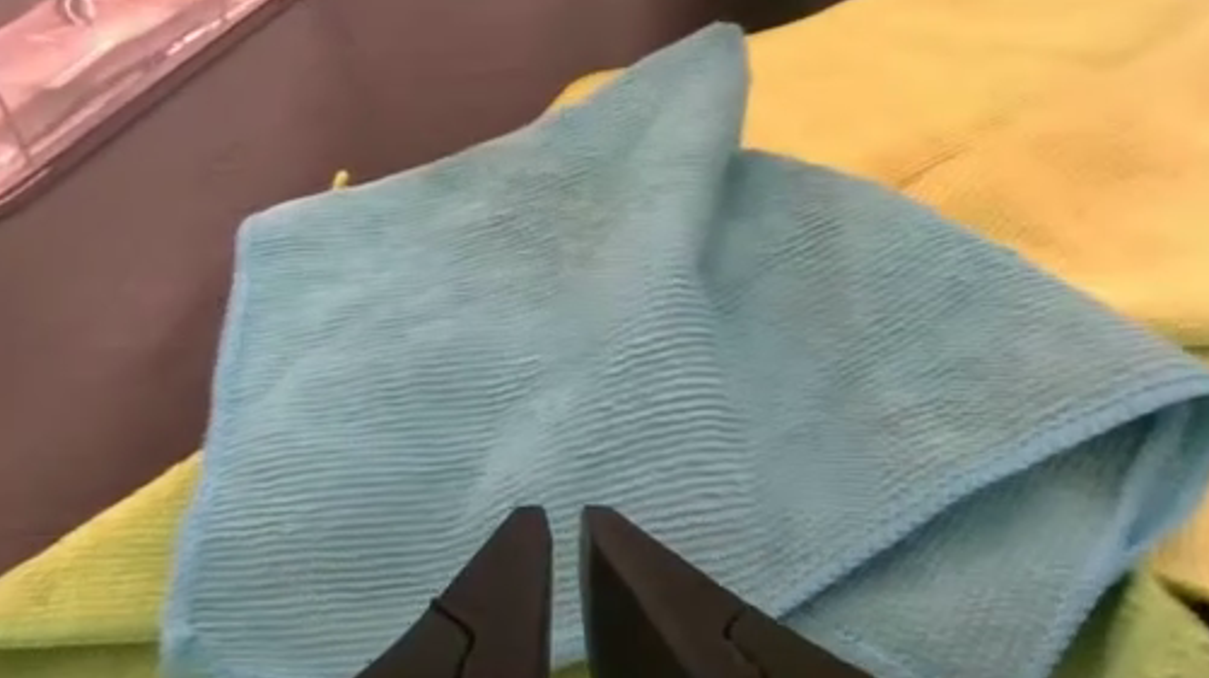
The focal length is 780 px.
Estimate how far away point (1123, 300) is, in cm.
16.5
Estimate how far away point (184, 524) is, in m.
0.166
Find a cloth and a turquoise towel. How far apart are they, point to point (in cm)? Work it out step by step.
Cloth: pixel (44, 640), depth ≈ 16.0 cm
Turquoise towel: pixel (623, 317), depth ≈ 16.9 cm
Gap across the image ≈ 13.9 cm
Depth gap = 16.9 - 16.0 = 0.9 cm
Total distance = √(gap across the image² + depth gap²) = √(13.9² + 0.9²) = 13.9 cm
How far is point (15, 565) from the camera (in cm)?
18.7
